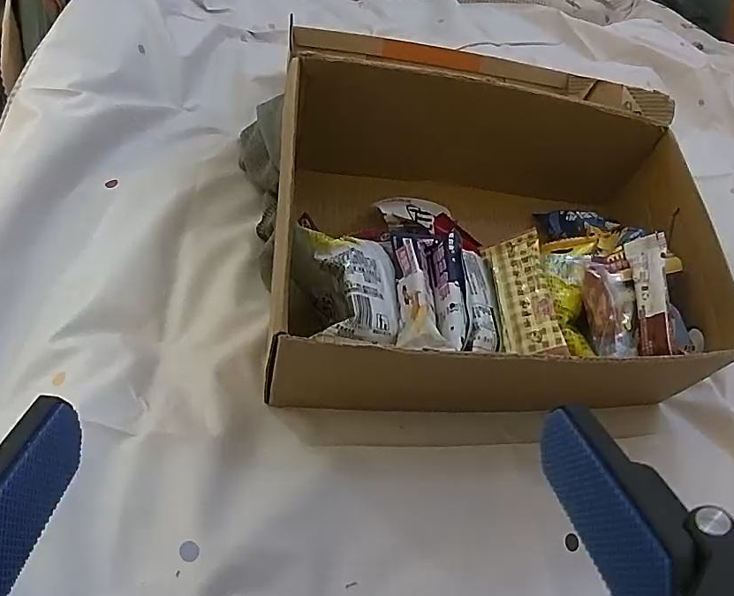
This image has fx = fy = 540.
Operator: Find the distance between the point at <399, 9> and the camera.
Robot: Close to 0.803 m.
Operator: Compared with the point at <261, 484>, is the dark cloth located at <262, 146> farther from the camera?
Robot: Yes.
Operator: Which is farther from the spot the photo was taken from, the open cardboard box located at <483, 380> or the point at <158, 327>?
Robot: The point at <158, 327> is the farther one.
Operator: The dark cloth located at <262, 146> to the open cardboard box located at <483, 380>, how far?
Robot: 0.261 m
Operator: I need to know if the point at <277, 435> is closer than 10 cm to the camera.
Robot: No.
